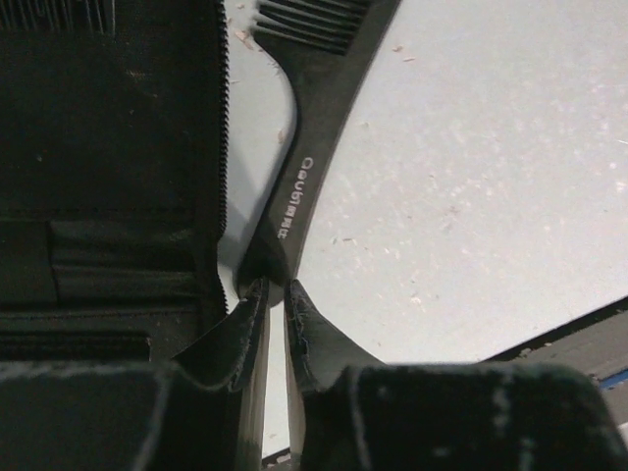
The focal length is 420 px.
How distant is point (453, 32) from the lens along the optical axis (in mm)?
118

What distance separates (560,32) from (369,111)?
0.057 meters

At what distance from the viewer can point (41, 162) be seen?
0.347 ft

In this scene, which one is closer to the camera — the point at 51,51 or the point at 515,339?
the point at 51,51

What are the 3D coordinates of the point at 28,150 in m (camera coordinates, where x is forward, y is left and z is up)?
(0.103, 0.074, 0.022)

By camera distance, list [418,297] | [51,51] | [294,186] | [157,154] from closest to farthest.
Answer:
[51,51] < [157,154] < [294,186] < [418,297]

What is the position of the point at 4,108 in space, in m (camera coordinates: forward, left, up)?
(0.096, 0.076, 0.031)

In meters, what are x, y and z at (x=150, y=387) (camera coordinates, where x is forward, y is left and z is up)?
(0.032, 0.013, -0.012)

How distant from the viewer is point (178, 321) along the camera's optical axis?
0.141 meters

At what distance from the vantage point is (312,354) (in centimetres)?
8.1

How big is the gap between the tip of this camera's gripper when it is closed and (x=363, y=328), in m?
0.054

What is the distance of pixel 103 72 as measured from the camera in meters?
0.097

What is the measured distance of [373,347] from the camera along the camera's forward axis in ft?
0.637

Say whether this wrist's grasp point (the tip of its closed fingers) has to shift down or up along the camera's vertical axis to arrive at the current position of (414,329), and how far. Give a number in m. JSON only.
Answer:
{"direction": "down", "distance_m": 0.022}

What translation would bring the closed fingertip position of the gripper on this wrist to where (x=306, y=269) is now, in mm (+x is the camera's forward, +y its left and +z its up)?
(9, -11, 7)

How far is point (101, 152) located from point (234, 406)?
0.280 ft

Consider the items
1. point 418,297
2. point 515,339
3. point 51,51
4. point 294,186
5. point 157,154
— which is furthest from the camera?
point 515,339

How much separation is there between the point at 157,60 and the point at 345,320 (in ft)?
0.403

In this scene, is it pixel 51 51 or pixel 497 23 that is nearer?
pixel 51 51

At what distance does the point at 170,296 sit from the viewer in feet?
0.454

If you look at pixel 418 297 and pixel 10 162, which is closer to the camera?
pixel 10 162

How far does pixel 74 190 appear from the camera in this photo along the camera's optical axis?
4.42 inches

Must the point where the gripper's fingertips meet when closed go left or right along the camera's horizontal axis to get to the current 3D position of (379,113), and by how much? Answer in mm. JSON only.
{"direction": "right", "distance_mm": 33}

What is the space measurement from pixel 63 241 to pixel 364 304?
0.372 ft

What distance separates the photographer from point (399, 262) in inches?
6.52
